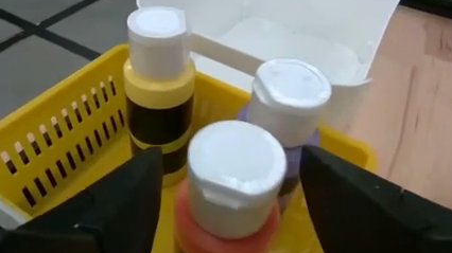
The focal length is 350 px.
Prompt: Suppose I mirror this picture across its vertical axis. Would the yellow tray at pixel x=72, y=118 then appear on the right or left?
Response: right

Prompt: If I put my fingers on the right side of the purple bottle at pixel x=292, y=86, from the camera's view, are they between the purple bottle at pixel x=292, y=86 and the yellow bottle at pixel x=159, y=72?
Response: no

Prompt: If crop_x is updated from the yellow bottle at pixel x=159, y=72's center x to the purple bottle at pixel x=292, y=86's center x, does the crop move toward the right or left?
Response: right

Prompt: If the camera turned toward the yellow tray at pixel x=72, y=118 and badly overshot, from which edge of the view would the yellow tray at pixel x=72, y=118 leave, left or right?
Response: right

